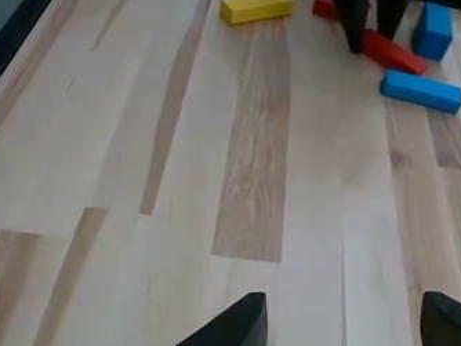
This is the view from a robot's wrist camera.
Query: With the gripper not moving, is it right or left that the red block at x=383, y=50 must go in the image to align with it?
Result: left
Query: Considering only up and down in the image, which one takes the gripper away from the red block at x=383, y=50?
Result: down
